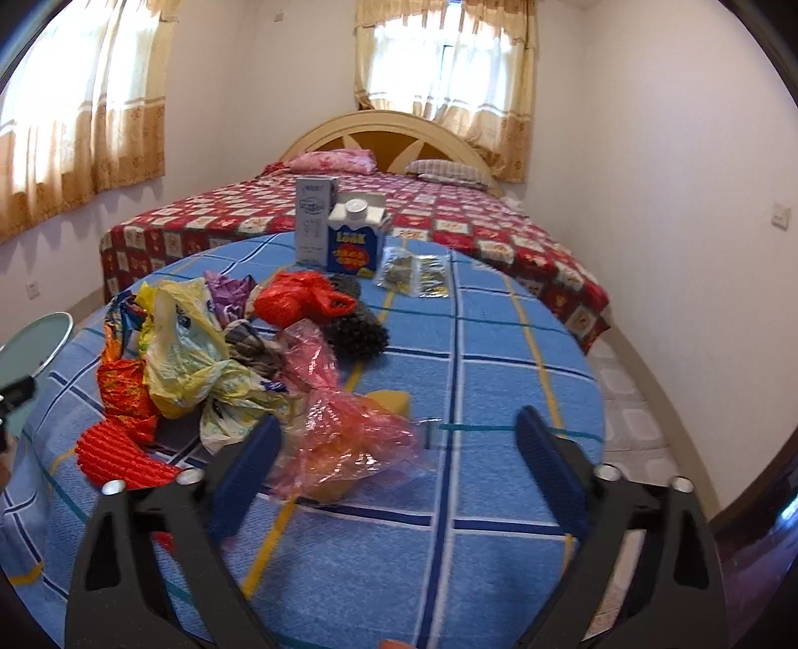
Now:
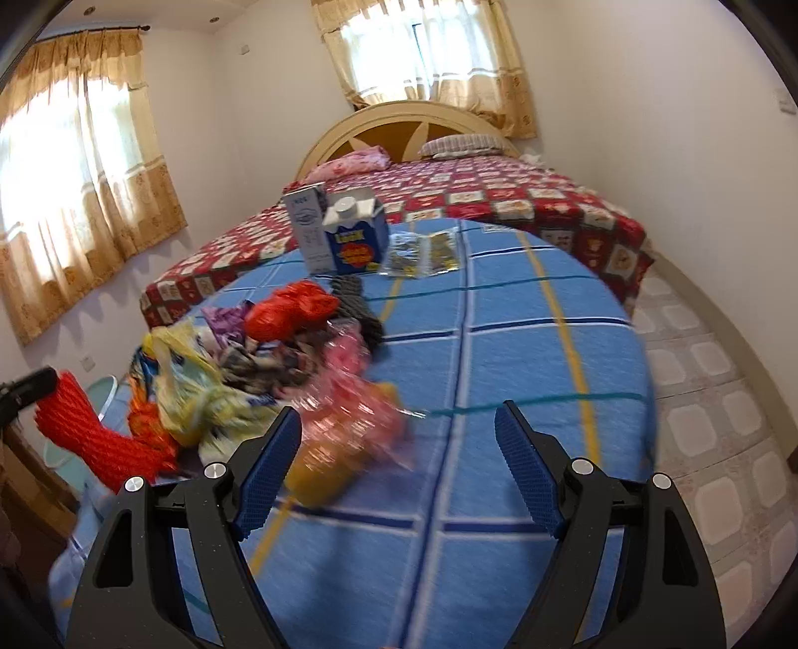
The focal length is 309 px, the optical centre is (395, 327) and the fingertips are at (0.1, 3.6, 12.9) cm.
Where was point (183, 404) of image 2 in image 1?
[185, 372]
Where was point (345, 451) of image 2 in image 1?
[361, 451]
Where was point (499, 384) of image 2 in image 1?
[490, 409]
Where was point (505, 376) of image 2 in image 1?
[494, 404]
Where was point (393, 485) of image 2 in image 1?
[406, 486]
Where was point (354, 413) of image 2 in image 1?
[369, 416]
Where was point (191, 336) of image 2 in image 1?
[200, 299]
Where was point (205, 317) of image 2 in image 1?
[207, 281]
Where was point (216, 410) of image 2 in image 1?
[227, 387]
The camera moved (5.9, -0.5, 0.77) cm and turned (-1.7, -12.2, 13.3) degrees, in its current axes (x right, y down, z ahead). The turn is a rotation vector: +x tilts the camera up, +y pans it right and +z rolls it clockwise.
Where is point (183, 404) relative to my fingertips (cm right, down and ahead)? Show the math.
In image 1: (185, 372)
Lens distortion: too large to triangulate
Depth by eye ≈ 16.2 cm
Right of the camera ≈ -13.8 cm
Down from the camera ≈ 5.0 cm
From the fingertips = (right, down, depth) - fingertips = (-13.8, 5.0, 16.2) - (0.1, 3.6, 12.9) = (-13.9, 1.4, 3.3) cm
If I closed now, would that point be between the fingertips? no
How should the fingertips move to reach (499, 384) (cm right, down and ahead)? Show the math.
In image 1: (490, 409)
Lens distortion: small
Without the rotation = (490, 409) rotated by (1.7, 12.2, -13.3) degrees = (584, 373)
Parallax in x = 584 - 499 = 85 px
Pixels from centre = 584 - 395 = 189 px
Depth = (focal length * move right - pixels from centre * move ahead) / parallax = (309 * 5.9 - 189 * 0.77) / 85 = (1823.1 - 145.53) / 85 = 1677.57 / 85 = 19.7 cm
Right of the camera ≈ 7.0 cm
Down from the camera ≈ 3.8 cm
From the fingertips = (right, down, depth) - fingertips = (7.0, 3.8, 19.7) - (0.1, 3.6, 12.9) = (6.9, 0.2, 6.8) cm
If I closed now, would that point be between the fingertips? no
